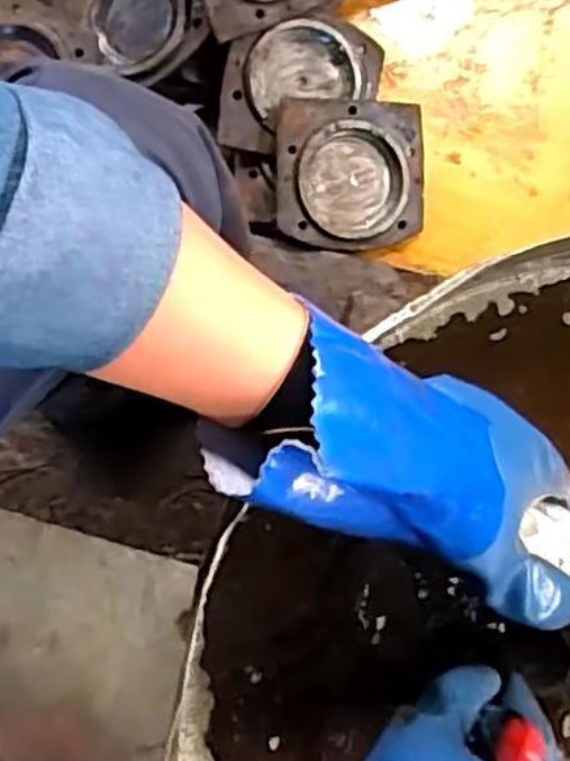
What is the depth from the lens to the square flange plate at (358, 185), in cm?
80.8
